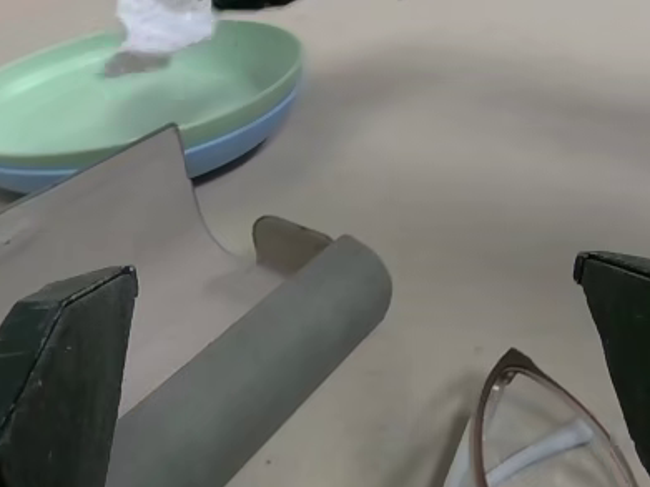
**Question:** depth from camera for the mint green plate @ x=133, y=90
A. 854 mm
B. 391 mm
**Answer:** B

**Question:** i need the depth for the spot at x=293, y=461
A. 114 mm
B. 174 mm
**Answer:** B

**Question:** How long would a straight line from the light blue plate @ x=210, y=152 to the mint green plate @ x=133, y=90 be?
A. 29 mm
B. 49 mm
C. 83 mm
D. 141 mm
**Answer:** D

